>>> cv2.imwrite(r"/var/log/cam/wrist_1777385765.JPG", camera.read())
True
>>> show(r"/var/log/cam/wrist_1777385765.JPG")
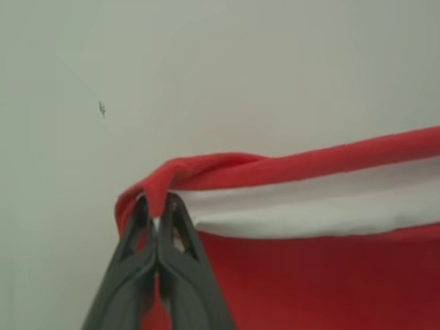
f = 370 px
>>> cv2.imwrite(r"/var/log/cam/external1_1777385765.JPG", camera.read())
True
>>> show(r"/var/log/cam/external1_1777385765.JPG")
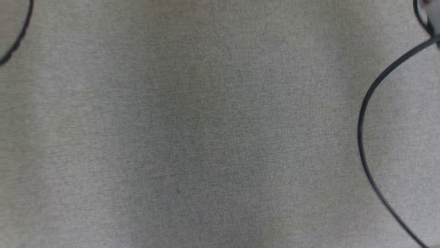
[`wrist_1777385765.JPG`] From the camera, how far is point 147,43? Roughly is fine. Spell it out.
Twenty-four centimetres.
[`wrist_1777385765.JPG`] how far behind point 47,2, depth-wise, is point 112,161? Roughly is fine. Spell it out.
Four centimetres.
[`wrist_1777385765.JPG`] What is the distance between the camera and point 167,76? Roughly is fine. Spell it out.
Twenty-six centimetres.
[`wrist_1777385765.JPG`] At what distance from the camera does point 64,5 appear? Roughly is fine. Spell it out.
Twenty-one centimetres.
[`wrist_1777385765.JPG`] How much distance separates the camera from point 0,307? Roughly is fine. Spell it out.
Twenty-two centimetres.
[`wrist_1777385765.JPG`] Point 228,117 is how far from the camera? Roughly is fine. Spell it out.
Thirty centimetres.
